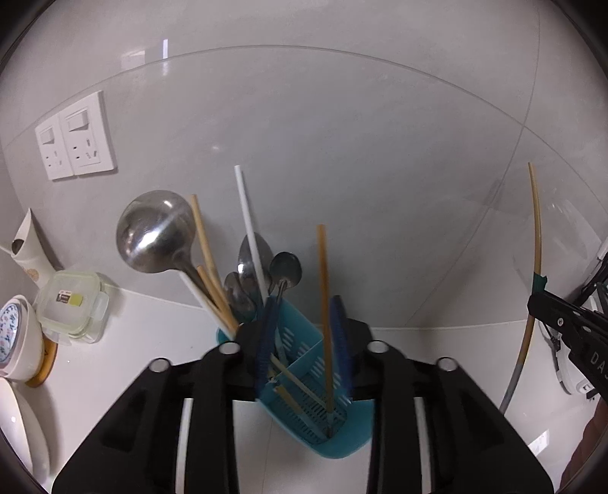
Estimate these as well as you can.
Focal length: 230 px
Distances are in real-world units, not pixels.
The estimated distance from the point at column 262, row 81 to the point at column 333, row 161 is 8cm.
The image puts the point at column 109, row 195 at a depth of 20cm.
Of the point at column 262, row 81 and the point at column 333, row 161, the shallower in depth is the point at column 262, row 81.
